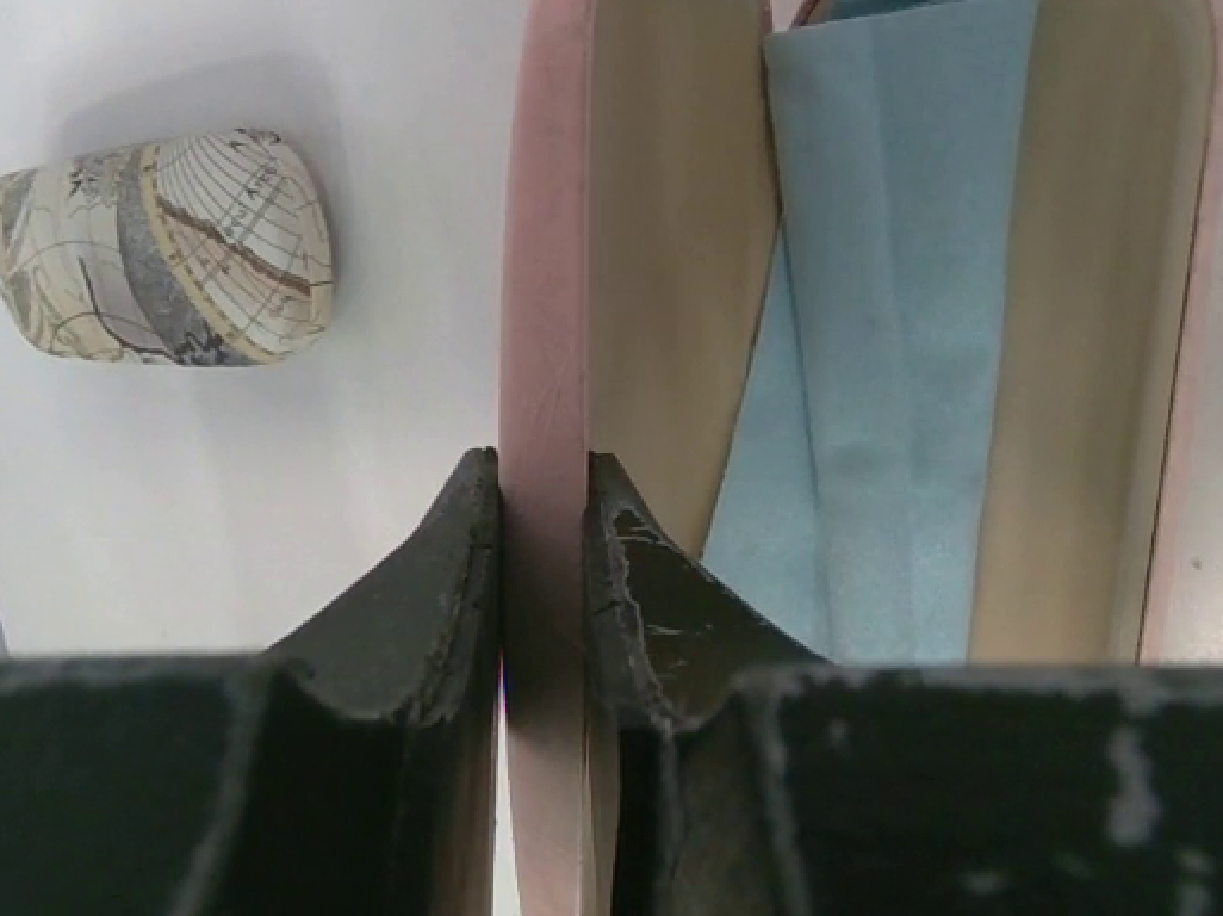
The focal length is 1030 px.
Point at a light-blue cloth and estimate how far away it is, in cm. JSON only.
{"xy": [842, 542], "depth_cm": 17.0}
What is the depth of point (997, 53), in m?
0.145
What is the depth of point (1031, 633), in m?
0.164
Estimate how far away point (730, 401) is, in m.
0.170
